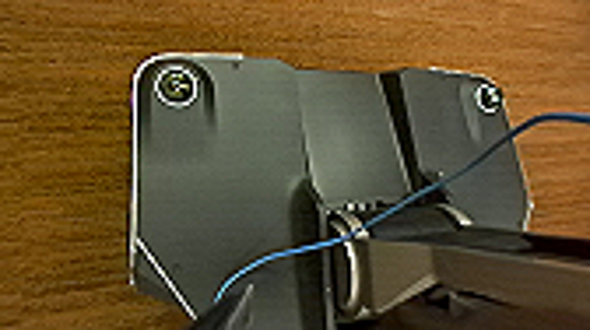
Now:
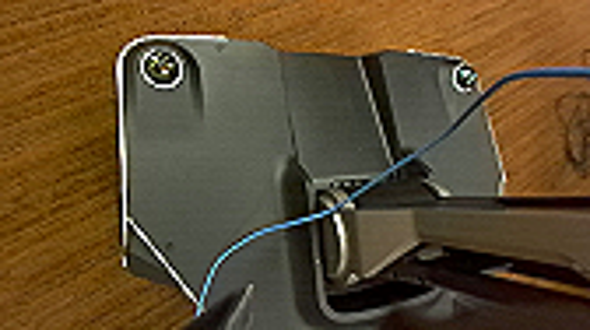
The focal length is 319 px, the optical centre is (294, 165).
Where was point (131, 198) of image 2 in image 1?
[141, 218]
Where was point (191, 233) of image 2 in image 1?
[199, 255]
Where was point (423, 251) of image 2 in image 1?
[440, 291]
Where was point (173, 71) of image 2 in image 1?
[187, 89]
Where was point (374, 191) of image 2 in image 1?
[390, 219]
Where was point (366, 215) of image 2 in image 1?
[381, 247]
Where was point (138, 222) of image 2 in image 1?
[146, 243]
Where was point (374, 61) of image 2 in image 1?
[393, 78]
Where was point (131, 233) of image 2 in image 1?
[139, 253]
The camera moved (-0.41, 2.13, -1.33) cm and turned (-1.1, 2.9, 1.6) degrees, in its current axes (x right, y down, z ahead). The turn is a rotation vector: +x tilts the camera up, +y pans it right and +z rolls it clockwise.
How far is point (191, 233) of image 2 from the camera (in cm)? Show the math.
Match in image 1: (199, 255)
Lens distortion: small
With the camera's turn undone = (199, 255) rotated by (1.1, -2.9, -1.6) degrees = (184, 253)
Parallax in y = 253 - 233 = 20 px
Pixels from centre = 253 - 165 = 88 px
Depth = (focal length * move down - pixels from centre * move ahead) / parallax = (319 * 2.13 - 88 * (-1.33)) / 20 = (679.47 - (-117.04)) / 20 = 796.51 / 20 = 39.8 cm
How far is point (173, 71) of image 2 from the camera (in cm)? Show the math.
Match in image 1: (187, 89)
Lens distortion: small
With the camera's turn undone = (187, 89) rotated by (1.1, -2.9, -1.6) degrees = (166, 84)
Parallax in y = 84 - 71 = 13 px
Pixels from centre = 84 - 165 = -81 px
Depth = (focal length * move down - pixels from centre * move ahead) / parallax = (319 * 2.13 - (-81) * (-1.33)) / 13 = (679.47 - 107.73) / 13 = 571.74 / 13 = 44.0 cm
